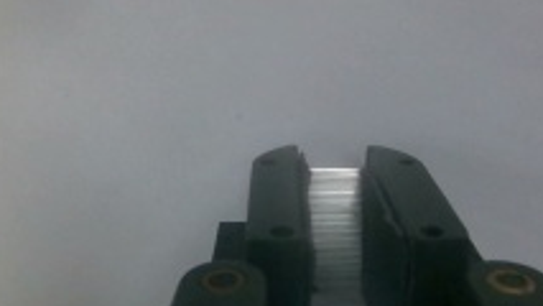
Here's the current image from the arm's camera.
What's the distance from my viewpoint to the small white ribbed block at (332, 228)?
3.6 inches
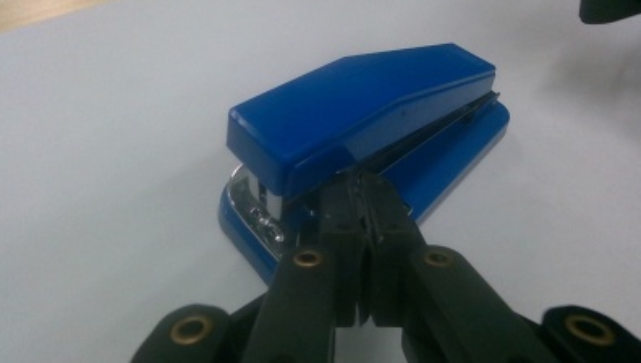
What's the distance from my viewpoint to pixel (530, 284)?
4.9 inches
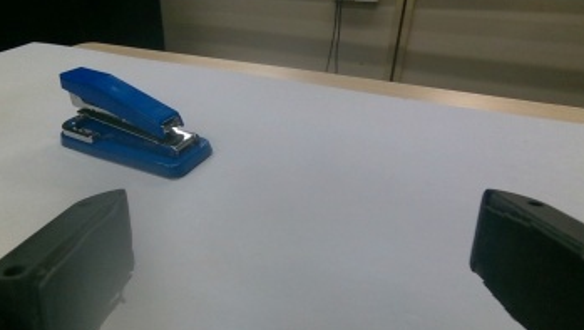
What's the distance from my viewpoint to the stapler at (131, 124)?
10.8 inches
